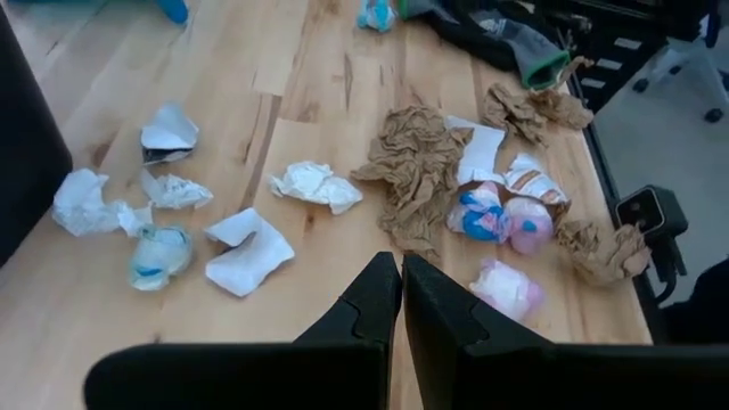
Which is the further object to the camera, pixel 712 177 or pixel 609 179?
pixel 712 177

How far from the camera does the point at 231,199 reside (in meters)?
0.319

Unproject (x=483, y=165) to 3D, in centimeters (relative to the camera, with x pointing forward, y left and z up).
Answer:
(37.3, -11.7, 4.4)

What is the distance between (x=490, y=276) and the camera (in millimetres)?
301

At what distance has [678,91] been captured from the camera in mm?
2101

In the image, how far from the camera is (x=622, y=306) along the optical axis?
1.109 feet

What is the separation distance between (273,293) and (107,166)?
7.18 inches

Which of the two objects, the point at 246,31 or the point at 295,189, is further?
the point at 246,31

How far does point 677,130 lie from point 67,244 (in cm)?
248.8

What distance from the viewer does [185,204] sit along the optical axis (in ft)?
0.960

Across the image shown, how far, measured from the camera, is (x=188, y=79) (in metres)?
0.381

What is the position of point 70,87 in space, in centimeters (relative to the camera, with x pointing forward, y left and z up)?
(34.7, 28.3, 11.6)

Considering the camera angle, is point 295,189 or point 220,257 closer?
point 220,257

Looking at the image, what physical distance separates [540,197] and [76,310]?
378 millimetres

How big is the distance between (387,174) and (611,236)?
0.222 meters

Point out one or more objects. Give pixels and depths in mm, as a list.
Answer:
- scattered trash (416, 171): 326 mm

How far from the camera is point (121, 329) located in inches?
9.87

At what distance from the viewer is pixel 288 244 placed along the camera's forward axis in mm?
306
